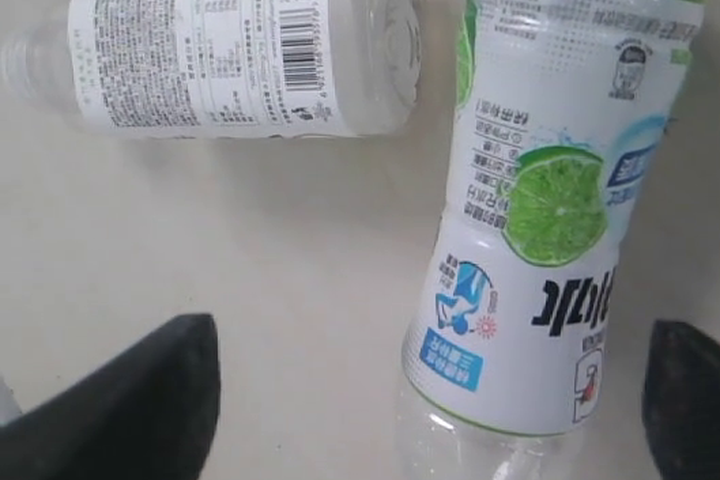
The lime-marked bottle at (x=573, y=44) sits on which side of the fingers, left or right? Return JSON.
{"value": "right"}
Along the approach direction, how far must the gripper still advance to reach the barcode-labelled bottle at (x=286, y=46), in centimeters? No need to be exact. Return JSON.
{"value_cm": 11}
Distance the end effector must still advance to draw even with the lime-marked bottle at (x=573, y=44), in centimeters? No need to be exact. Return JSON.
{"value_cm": 8}
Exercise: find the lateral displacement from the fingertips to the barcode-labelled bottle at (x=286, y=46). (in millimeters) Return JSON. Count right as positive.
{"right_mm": -48}
